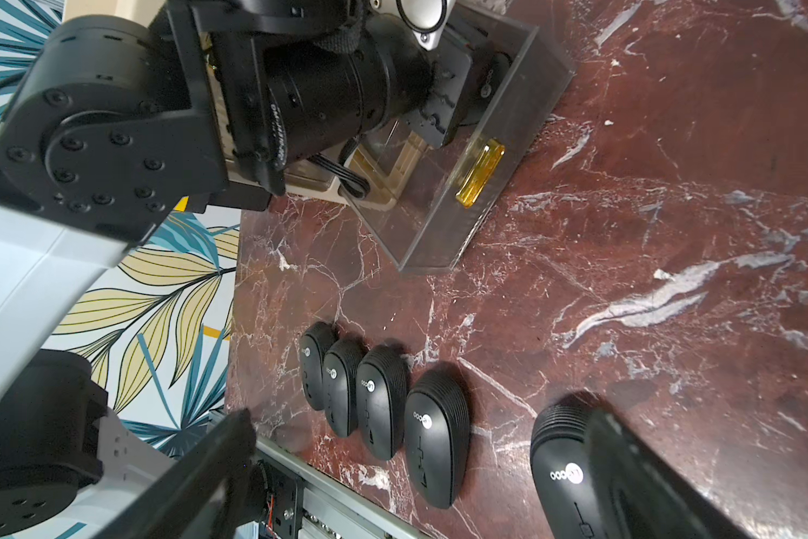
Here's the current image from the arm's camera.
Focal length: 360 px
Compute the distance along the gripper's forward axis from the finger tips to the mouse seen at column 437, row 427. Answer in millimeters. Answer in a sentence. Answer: In the gripper's forward direction, the gap from the tips to the mouse seen at column 437, row 427 measures 129 mm.
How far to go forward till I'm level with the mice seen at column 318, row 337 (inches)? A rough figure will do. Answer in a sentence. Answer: Projected onto the approach axis, the distance from the fingertips to the mice seen at column 318, row 337 comes to 11 in.
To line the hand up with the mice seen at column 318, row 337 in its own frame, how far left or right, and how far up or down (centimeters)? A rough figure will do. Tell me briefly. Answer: Shift 12 cm to the left and 23 cm down.
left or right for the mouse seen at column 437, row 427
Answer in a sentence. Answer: Horizontally, the mouse seen at column 437, row 427 is offset from the gripper to the right.
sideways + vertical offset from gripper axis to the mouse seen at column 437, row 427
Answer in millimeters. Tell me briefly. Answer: Move 16 mm to the right and 180 mm down.
